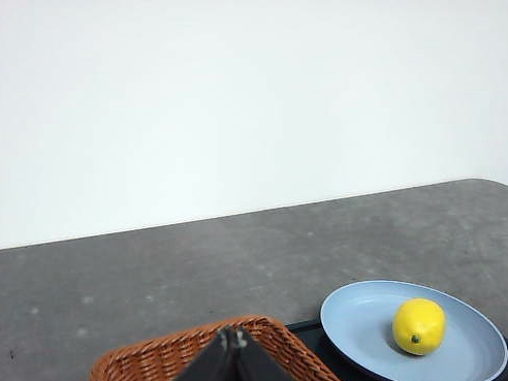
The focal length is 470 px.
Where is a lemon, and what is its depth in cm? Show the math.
Pixel: (418, 324)
Edges: (419, 298), (419, 354)
Span in the image = 354 − 298 = 56 px
Physical span ≈ 6.1 cm
Distance = focal length × physical span / span in the image = 470 × 6.1 / 56 = 51.2 cm
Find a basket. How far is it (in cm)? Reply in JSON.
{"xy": [129, 374], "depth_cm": 43.2}
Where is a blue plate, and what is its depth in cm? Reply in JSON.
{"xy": [359, 310], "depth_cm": 59.3}
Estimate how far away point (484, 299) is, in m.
0.632
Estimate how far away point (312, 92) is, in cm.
81.2
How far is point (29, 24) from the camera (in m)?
0.610
